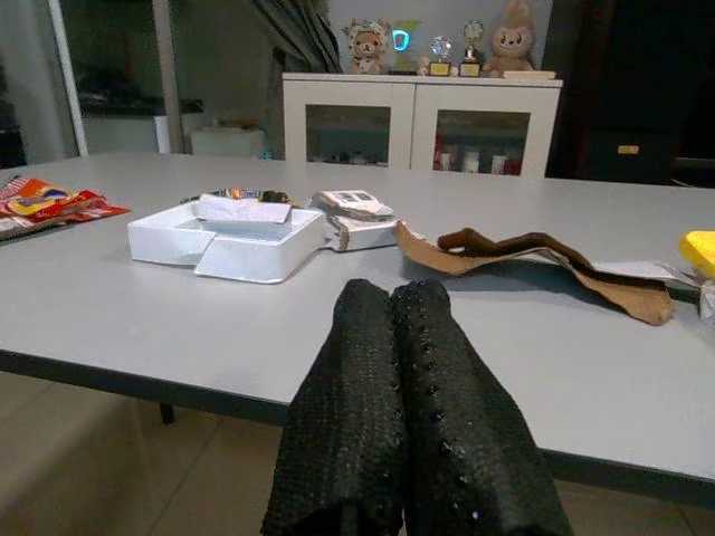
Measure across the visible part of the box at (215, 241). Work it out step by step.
Physical size ≈ 16.5 cm
Edge pixels: (129, 236), (317, 248)
Size in the image = √((317 − 129)² + (248 − 236)²) = 188 px
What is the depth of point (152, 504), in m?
0.951
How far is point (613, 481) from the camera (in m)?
0.207
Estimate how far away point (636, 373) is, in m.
0.265
